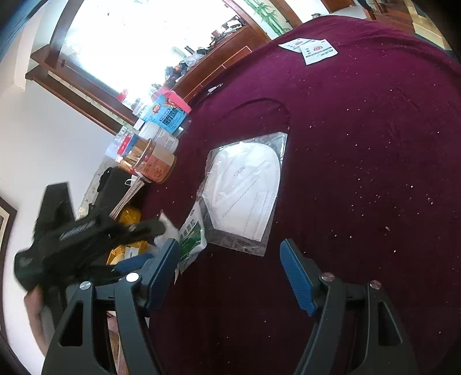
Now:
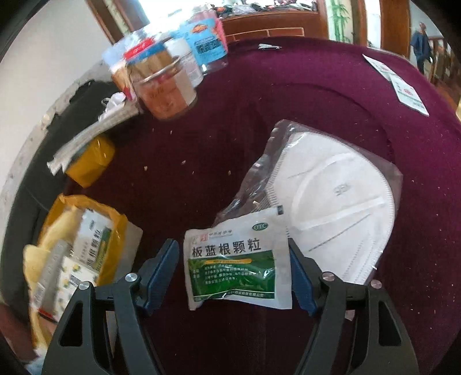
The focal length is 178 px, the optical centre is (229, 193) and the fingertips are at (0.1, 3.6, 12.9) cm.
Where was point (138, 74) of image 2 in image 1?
[132, 161]
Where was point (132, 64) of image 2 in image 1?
[125, 156]
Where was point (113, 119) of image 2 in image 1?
[131, 194]
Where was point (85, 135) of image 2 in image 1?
[116, 210]
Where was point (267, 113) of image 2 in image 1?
[208, 148]
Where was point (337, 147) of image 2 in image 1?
[239, 146]
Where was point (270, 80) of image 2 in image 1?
[213, 121]
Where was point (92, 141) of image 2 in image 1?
[121, 212]
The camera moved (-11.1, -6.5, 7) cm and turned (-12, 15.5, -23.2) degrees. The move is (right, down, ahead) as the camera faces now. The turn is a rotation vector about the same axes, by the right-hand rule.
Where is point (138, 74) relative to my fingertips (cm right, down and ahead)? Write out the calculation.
In image 1: (132, 161)
Lens distortion: too large to triangulate
Depth ≈ 17.7 cm
Right of the camera ≈ -12.4 cm
Down from the camera ≈ -16.2 cm
Offset = (right, down, depth) − fingertips = (-12.4, -16.2, 17.7) − (0.1, 3.6, 12.9) = (-12.5, -19.8, 4.8) cm
Between the fingers? no
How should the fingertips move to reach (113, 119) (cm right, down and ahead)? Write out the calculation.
In image 1: (131, 194)
Lens distortion: too large to triangulate
Depth ≈ 21.3 cm
Right of the camera ≈ -17.9 cm
Down from the camera ≈ -11.5 cm
Offset = (right, down, depth) − fingertips = (-17.9, -11.5, 21.3) − (0.1, 3.6, 12.9) = (-18.0, -15.1, 8.4) cm
Between the fingers? no
